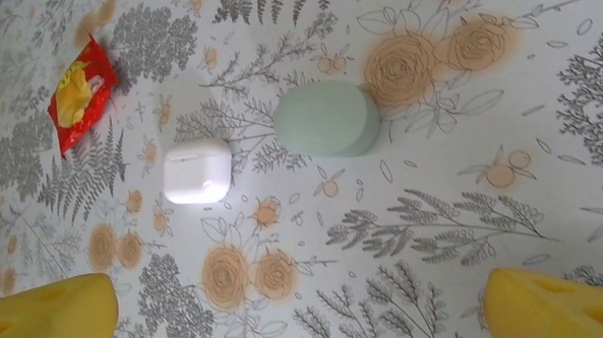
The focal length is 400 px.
jaw tip to the charging case at <196, 165> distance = 0.19 metres
